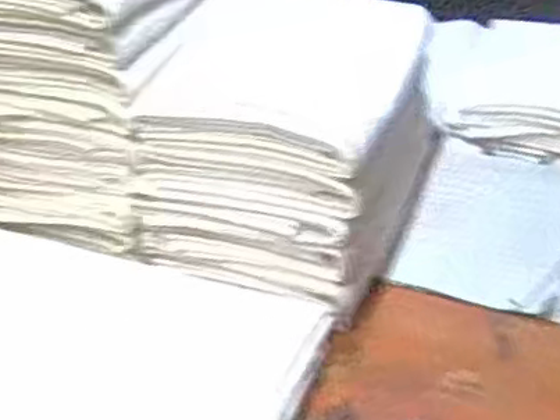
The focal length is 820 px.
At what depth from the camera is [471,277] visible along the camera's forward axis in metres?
0.983

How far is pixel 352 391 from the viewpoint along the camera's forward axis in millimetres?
849

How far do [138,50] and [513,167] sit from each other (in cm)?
56.4

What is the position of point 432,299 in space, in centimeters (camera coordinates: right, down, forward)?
(17.7, 10.2, 96.5)

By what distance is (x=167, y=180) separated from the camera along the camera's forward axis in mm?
911

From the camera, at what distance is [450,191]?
113.9 centimetres

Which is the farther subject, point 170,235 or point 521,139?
point 521,139

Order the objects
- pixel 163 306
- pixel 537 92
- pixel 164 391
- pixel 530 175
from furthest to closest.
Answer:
pixel 537 92 > pixel 530 175 > pixel 163 306 > pixel 164 391

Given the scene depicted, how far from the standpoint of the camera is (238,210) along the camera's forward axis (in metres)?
0.897

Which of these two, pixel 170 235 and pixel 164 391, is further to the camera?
pixel 170 235

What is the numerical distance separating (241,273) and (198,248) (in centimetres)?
5.7

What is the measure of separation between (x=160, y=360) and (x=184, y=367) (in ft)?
0.095

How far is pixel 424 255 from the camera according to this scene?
3.360 feet

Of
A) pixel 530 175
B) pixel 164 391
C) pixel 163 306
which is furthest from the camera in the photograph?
pixel 530 175

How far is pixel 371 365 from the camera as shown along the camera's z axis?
88.5 centimetres

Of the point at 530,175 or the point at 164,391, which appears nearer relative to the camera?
the point at 164,391

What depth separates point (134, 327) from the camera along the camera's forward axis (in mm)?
923

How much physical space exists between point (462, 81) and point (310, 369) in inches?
33.14

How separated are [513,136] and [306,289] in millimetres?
495

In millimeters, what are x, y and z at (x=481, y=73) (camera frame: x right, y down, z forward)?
(370, -252, 1491)

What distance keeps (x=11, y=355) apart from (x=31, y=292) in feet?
0.270

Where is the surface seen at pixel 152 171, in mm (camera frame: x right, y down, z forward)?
(-141, -43, 915)

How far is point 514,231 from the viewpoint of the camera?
3.432 ft
